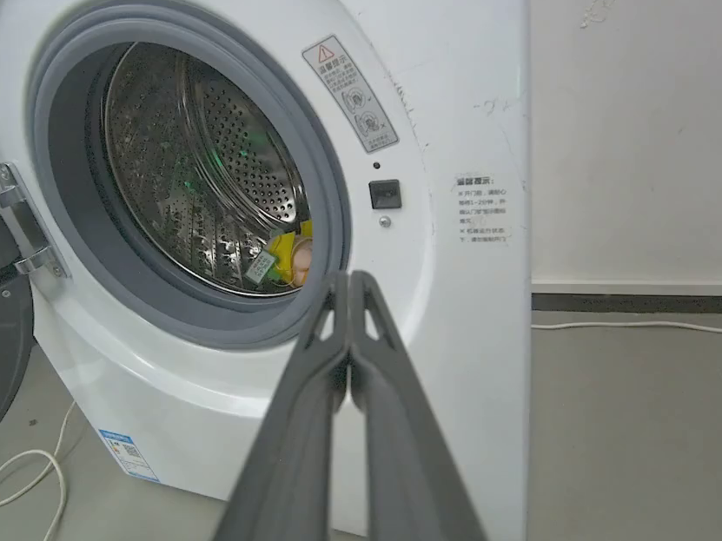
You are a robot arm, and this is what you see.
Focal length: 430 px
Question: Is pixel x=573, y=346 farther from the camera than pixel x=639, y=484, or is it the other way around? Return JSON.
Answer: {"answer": "pixel x=573, y=346"}

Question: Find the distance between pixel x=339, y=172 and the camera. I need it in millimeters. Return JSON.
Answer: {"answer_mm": 322}

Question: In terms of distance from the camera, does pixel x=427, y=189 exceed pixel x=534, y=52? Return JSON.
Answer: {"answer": false}

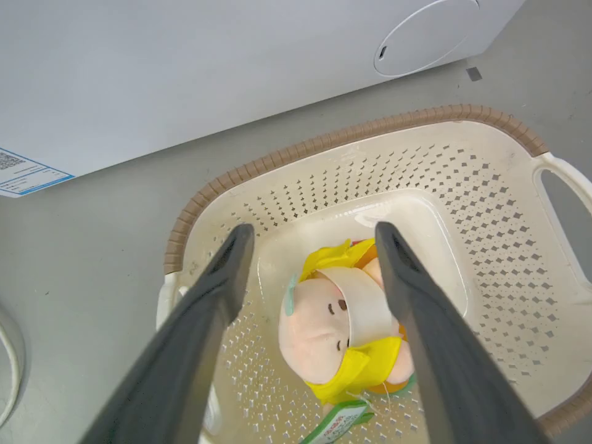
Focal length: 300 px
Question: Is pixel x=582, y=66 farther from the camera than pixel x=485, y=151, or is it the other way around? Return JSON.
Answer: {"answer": "pixel x=582, y=66"}

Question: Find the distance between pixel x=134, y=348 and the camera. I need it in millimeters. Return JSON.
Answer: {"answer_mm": 367}

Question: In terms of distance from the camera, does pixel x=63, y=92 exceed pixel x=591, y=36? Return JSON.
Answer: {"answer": false}

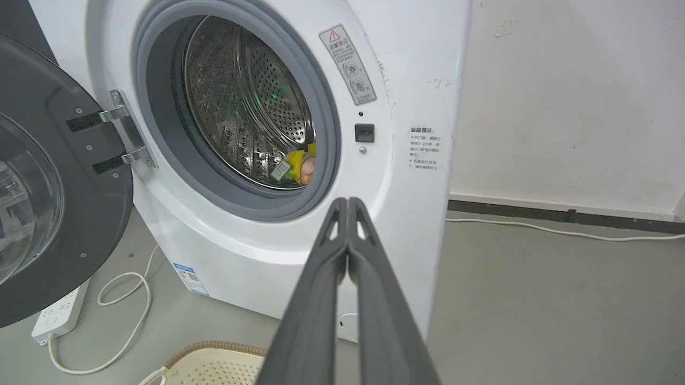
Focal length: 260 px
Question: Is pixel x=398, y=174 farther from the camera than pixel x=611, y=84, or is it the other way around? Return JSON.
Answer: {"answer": "pixel x=611, y=84"}

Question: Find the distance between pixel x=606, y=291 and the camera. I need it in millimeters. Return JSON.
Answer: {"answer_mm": 591}

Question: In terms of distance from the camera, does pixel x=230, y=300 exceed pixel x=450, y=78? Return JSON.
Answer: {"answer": true}

